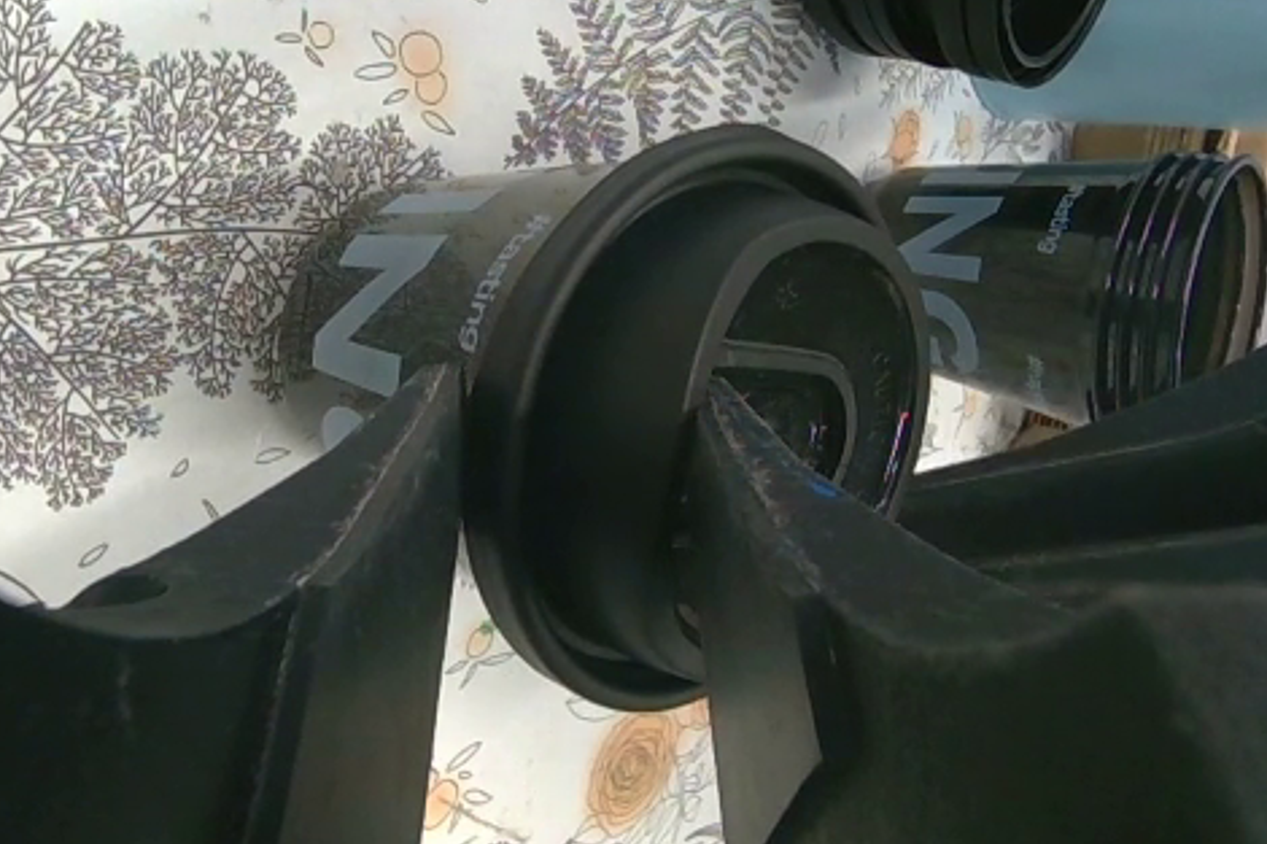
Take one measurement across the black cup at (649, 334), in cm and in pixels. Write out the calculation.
Actual size ~ 7.5 cm
Opposite edges: (465, 507), (831, 164)
Apparent size = sqrt((831 - 465)**2 + (507 - 164)**2) = 502 px
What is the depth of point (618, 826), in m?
0.322
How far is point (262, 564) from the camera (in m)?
0.079
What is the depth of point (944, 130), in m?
0.398
